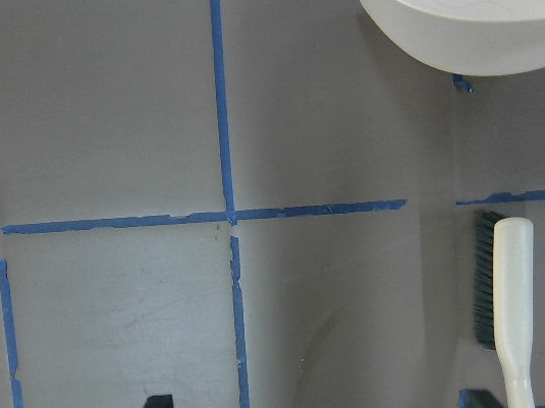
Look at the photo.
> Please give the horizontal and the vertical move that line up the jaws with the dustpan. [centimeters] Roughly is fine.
13 right; 18 up
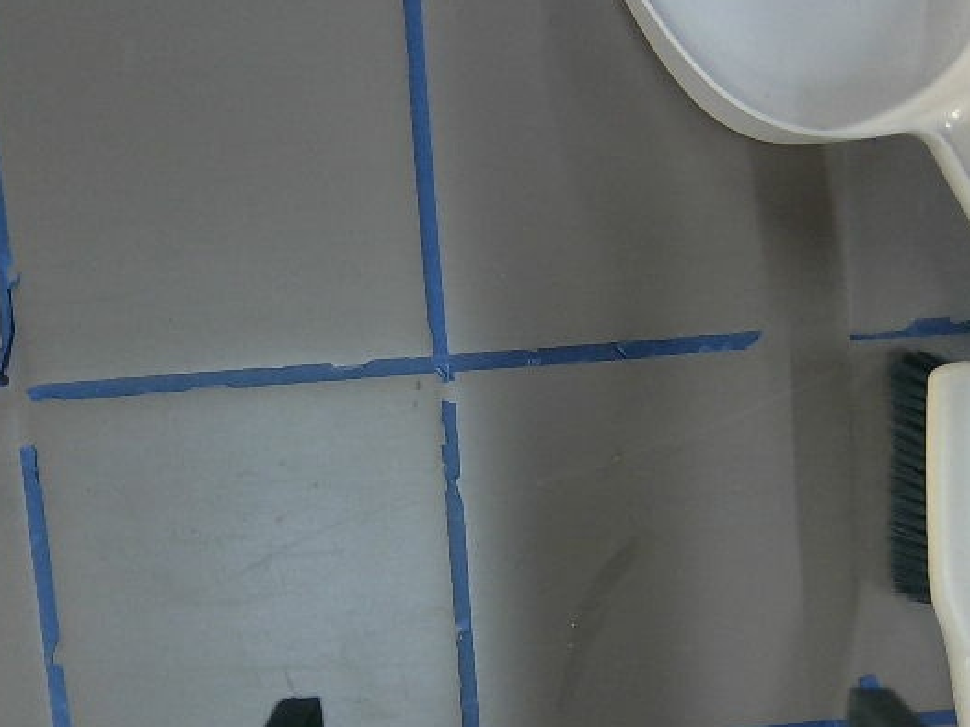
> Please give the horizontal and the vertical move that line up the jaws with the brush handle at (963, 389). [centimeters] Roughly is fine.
22 right; 4 up
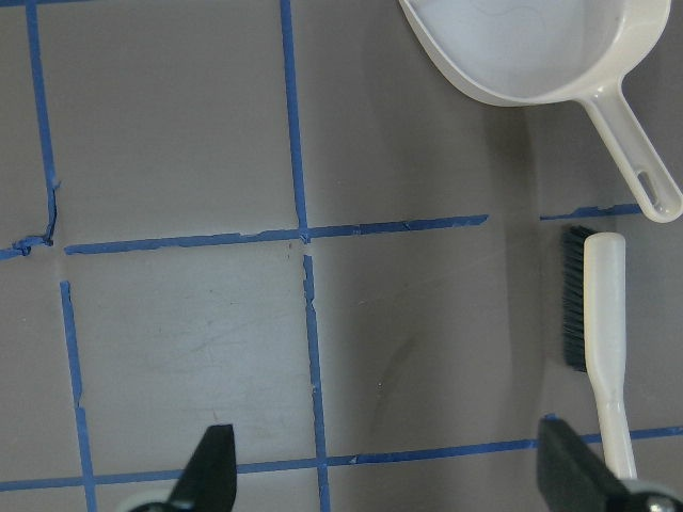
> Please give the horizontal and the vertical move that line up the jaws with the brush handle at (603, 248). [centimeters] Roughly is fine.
22 right; 3 up
